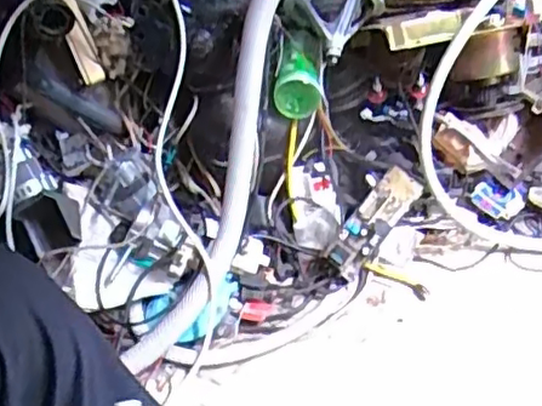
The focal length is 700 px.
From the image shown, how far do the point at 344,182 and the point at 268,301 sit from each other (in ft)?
0.782

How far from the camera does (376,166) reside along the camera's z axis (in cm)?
106.2

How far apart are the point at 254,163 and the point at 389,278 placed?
0.261 m

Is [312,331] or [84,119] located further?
[84,119]

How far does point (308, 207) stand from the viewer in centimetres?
105.8

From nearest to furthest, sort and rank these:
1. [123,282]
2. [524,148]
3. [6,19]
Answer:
[6,19], [123,282], [524,148]

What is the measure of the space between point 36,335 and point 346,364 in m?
0.624

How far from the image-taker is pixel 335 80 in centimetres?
109.6

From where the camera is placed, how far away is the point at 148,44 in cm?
99.8

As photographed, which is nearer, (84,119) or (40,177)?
(40,177)

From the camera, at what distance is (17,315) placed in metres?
0.366

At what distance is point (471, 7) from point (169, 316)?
0.606 m

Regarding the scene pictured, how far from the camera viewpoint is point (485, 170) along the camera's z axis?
108.3cm

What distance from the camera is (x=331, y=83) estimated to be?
1.108 metres

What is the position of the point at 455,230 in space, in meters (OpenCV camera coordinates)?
(0.282, 0.042, 1.054)

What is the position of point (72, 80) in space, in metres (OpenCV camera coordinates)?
(-0.298, -0.185, 1.061)

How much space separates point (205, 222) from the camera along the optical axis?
1.063 meters

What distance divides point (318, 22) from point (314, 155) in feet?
0.691

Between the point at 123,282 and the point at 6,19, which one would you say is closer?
the point at 6,19

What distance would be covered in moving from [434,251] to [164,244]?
40.1 centimetres

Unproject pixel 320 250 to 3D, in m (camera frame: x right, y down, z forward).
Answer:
(0.073, 0.069, 1.014)

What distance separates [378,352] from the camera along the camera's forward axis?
3.106 feet

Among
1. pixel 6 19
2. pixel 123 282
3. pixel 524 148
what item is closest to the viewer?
pixel 6 19
